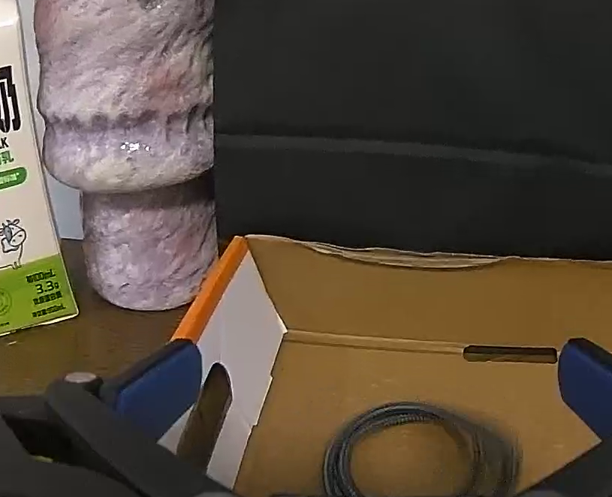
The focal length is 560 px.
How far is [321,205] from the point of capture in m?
0.310

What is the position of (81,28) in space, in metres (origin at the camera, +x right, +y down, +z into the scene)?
(-0.126, -0.116, 0.272)

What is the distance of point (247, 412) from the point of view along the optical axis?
275 millimetres

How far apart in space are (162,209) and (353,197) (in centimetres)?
12.3

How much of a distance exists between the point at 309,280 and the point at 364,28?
5.64 inches

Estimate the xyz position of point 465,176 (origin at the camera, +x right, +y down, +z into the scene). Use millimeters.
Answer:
(85, -38, 287)

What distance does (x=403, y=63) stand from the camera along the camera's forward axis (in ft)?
0.885

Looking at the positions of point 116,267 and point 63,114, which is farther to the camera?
point 116,267

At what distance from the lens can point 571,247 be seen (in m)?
0.292

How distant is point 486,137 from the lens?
0.277 metres

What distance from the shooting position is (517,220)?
29.2 cm

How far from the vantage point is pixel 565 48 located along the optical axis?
0.805 ft

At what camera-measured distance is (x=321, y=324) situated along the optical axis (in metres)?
0.337

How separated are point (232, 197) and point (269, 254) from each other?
39 millimetres

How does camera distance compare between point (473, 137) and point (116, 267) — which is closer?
point (473, 137)

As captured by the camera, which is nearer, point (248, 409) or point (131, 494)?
point (131, 494)

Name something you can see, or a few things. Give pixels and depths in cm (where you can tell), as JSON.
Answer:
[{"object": "cardboard box", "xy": [504, 291], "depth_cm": 30.4}, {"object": "coiled cable", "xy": [422, 456]}]

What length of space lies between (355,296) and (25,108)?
0.225m
